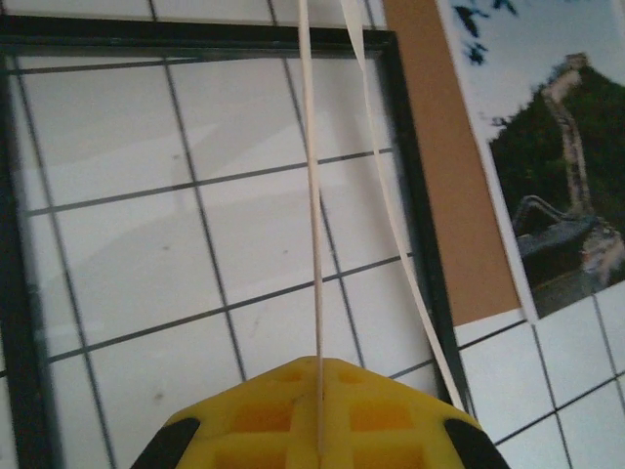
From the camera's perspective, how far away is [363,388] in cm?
7.5

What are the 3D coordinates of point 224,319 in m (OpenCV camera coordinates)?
(-0.067, 0.064, 0.298)

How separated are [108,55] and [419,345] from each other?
1.152 ft

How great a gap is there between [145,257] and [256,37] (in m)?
0.20

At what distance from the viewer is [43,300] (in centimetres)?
26.0

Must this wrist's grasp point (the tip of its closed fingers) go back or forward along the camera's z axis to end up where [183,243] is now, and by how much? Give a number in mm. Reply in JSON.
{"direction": "forward", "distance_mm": 200}

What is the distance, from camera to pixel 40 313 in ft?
0.85

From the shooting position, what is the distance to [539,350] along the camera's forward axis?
1.309ft

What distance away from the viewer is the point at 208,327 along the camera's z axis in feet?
0.96

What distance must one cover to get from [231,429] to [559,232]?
0.46 metres

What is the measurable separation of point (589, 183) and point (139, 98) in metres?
0.49

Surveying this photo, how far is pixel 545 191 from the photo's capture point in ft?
1.39

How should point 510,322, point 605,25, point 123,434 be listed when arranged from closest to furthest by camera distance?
point 123,434
point 510,322
point 605,25

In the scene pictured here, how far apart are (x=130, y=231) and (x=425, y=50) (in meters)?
0.33

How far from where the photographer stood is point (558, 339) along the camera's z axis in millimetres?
409

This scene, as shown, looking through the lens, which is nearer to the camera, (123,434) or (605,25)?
(123,434)

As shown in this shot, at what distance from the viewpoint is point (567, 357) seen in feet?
1.35

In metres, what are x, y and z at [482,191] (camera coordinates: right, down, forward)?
(0.177, -0.047, 0.395)

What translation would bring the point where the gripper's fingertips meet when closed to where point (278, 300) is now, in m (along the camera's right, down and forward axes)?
(-0.027, 0.017, 0.220)

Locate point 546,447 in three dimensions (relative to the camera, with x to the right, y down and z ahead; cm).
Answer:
(24.0, 21.4, 38.9)

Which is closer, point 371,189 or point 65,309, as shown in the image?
point 65,309

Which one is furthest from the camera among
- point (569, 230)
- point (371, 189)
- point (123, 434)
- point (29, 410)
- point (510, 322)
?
point (569, 230)

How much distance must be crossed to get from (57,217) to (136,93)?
0.357 ft

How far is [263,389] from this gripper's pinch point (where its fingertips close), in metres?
0.02

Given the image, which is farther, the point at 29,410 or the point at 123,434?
the point at 123,434

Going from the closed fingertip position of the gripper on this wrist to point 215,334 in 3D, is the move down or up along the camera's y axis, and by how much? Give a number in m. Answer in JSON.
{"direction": "down", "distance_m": 0.041}

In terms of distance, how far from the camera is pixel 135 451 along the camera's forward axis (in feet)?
0.88
